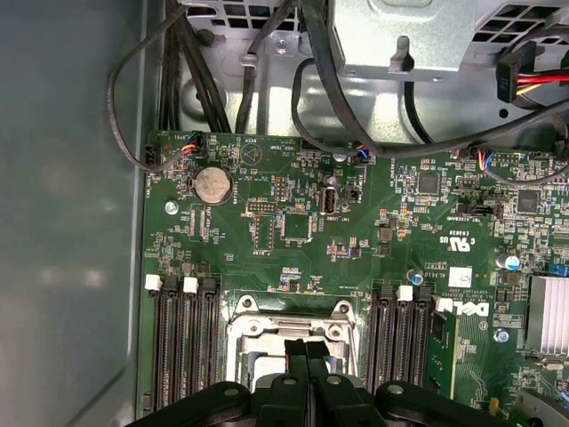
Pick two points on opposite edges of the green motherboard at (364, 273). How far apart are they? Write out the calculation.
Real size ≈ 22.9 cm
Opposite edges: (142, 273), (538, 274)
Size in the image = √((538 - 142)² + (274 - 273)²) = 396 px
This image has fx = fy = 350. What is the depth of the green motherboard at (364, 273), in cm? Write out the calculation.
Depth = focal length · real size / size in the image = 350 · 22.9 / 396 = 20.2 cm
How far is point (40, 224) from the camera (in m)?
0.121
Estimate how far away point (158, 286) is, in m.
0.190
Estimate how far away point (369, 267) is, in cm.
20.3
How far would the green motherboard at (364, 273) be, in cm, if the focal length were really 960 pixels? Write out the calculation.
Depth = focal length · real size / size in the image = 960 · 22.9 / 396 = 55.5 cm
